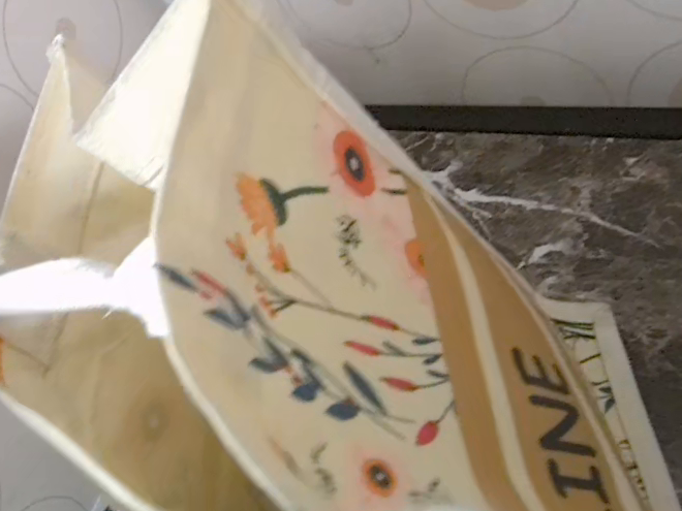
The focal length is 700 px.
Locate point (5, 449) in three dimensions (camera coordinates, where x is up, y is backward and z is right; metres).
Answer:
(-0.143, -0.491, -0.260)

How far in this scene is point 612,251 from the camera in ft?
1.502

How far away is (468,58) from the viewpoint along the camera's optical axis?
0.551 metres

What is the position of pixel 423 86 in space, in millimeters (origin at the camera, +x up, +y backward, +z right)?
(126, -594, 57)

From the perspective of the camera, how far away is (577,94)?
537 mm

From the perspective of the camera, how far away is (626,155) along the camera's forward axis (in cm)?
48.5

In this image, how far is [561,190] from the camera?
0.492 metres

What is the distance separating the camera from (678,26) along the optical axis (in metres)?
0.469

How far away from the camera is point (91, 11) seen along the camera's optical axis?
0.506 meters

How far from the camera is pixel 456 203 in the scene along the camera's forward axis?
0.521 m

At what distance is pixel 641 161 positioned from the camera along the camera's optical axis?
0.479 meters

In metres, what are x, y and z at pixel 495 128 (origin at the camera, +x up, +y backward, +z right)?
(0.086, -0.558, 0.103)
